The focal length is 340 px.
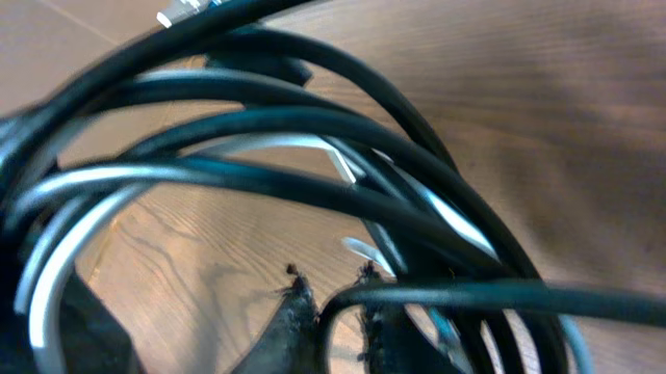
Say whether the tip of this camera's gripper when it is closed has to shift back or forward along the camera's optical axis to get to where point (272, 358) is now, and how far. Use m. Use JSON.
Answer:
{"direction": "back", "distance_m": 0.033}

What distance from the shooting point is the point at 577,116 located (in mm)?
222

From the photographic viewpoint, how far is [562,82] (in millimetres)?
236

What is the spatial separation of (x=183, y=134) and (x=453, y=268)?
6.5 cm

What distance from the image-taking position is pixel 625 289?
6.99 inches

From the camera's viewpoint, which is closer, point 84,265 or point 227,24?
point 227,24

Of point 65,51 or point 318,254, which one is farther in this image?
point 65,51

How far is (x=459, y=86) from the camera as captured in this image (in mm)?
293

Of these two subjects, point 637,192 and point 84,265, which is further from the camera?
point 84,265

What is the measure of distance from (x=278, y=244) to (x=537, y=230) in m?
0.256

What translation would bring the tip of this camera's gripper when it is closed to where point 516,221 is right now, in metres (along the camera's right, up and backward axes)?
(0.125, 0.011, -0.130)

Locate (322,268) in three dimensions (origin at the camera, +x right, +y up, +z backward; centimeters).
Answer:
(-0.7, -8.0, -32.6)

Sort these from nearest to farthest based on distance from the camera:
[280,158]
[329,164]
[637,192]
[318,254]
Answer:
1. [637,192]
2. [318,254]
3. [329,164]
4. [280,158]

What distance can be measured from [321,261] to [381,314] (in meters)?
0.260

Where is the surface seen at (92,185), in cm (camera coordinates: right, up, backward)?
(-4.7, 0.0, -6.6)

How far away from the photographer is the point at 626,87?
0.209m

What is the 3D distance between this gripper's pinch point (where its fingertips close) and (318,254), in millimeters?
242

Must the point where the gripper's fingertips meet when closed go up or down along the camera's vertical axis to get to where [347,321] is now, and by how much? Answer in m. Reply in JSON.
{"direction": "down", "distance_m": 0.081}

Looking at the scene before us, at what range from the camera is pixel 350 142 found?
0.075 metres

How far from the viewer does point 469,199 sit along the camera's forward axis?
79 mm

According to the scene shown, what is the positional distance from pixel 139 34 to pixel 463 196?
91.4 cm

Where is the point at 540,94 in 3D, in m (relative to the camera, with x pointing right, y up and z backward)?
(0.153, 0.067, -0.244)

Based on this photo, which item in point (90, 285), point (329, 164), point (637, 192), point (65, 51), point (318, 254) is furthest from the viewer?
point (90, 285)

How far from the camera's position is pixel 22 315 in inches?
2.63

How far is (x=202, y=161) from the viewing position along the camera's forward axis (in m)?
0.064

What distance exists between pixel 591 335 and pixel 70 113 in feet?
0.799

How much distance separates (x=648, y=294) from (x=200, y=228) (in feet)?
1.647
